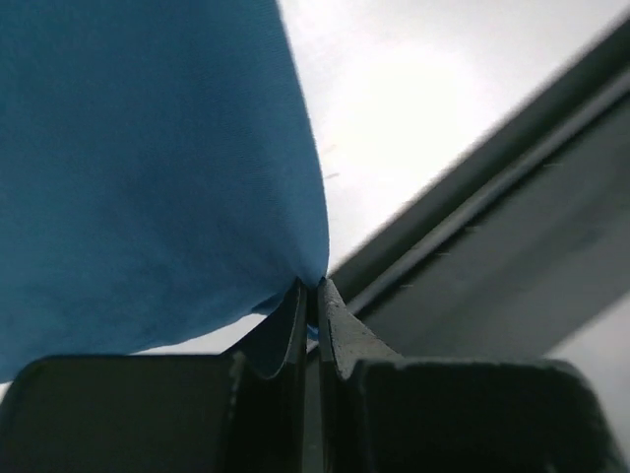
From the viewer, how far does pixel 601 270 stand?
0.784ft

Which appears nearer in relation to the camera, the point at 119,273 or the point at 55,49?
the point at 55,49

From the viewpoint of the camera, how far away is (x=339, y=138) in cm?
17.1

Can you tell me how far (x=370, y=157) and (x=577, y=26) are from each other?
10.6cm

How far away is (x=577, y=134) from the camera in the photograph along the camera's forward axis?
0.195 meters

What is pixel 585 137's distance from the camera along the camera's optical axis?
0.197m

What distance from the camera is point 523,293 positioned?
23.7cm

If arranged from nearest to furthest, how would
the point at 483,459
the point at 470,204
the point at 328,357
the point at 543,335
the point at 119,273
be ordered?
the point at 483,459, the point at 328,357, the point at 119,273, the point at 470,204, the point at 543,335

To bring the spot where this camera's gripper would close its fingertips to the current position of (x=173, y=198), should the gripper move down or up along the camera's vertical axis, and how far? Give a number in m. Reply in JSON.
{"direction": "up", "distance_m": 0.032}

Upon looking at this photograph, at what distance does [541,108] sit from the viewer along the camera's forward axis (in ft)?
0.606

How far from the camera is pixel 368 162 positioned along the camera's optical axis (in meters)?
0.179

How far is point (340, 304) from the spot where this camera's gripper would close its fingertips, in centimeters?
3.8

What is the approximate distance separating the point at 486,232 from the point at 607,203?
2.91 inches

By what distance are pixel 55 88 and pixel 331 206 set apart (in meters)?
0.116

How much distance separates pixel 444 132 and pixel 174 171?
12.3 cm

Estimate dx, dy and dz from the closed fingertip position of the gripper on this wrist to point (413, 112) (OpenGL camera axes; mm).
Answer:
(45, 76, -22)

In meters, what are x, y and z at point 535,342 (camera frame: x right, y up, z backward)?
(0.149, -0.066, -0.259)

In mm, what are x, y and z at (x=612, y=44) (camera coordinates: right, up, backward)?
(137, 92, -176)

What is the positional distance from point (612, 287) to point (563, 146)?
11.3 cm

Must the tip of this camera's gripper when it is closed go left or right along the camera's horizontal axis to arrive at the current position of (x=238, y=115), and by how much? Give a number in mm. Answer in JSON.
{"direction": "left", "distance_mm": 21}

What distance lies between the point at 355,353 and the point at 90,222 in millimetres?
98

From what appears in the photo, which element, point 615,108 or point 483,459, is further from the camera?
point 615,108

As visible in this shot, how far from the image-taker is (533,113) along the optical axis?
0.185m

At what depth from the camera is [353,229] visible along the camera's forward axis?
19.6cm

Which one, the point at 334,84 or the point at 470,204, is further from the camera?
the point at 470,204

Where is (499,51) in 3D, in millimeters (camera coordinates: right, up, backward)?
(80, 84, -166)

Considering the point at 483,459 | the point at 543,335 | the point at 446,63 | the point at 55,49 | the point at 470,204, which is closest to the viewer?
the point at 483,459
